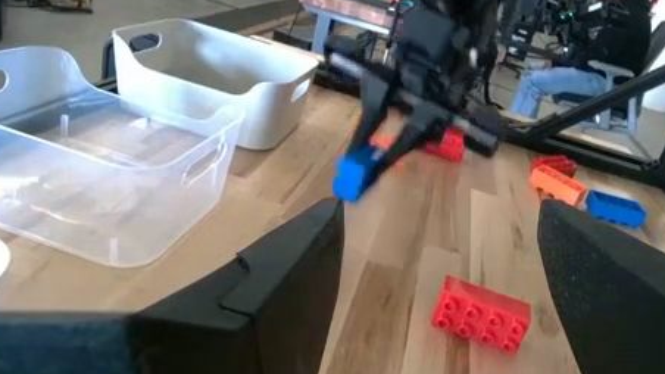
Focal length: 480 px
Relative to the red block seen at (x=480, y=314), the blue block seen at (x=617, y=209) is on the right in the image.
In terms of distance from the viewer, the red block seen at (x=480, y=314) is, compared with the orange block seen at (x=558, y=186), closer.
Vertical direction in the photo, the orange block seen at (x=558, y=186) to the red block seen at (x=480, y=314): down.
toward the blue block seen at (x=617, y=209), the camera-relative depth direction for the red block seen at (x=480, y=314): farther
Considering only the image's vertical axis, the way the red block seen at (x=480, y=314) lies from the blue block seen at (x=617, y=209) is down.
